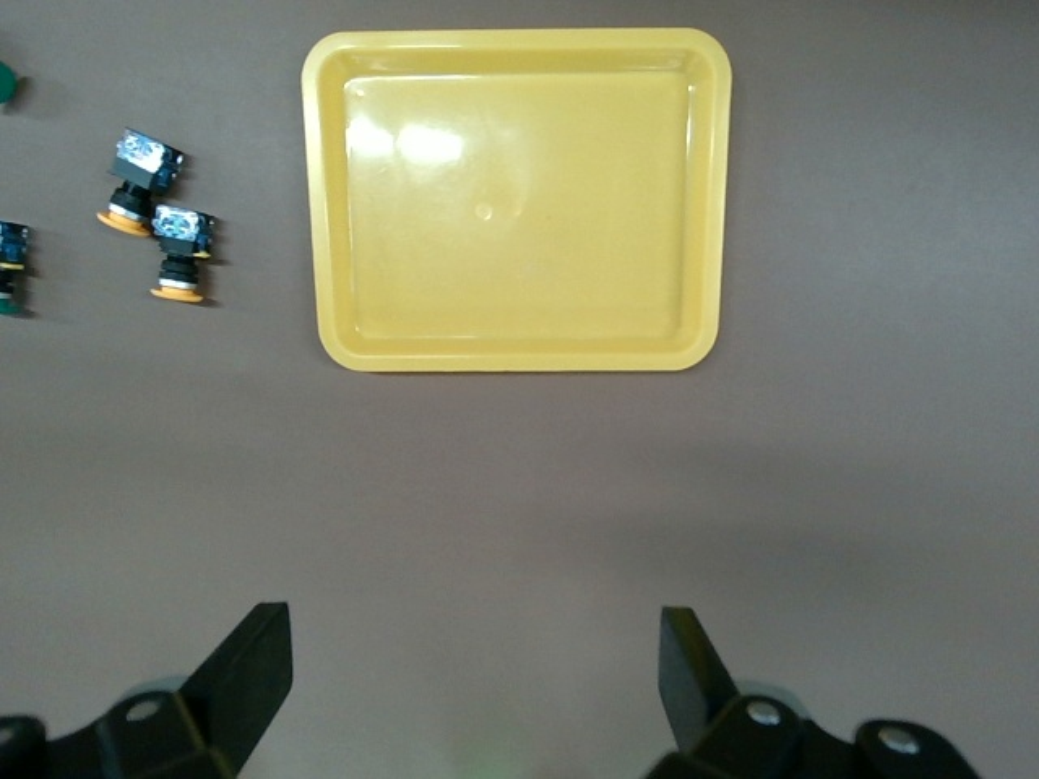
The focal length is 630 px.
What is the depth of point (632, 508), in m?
0.580
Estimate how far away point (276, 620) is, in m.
0.141
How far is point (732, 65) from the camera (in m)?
0.506
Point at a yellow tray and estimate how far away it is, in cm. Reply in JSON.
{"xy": [520, 39], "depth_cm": 48.4}
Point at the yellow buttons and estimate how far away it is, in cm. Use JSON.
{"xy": [138, 179], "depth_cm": 50.5}
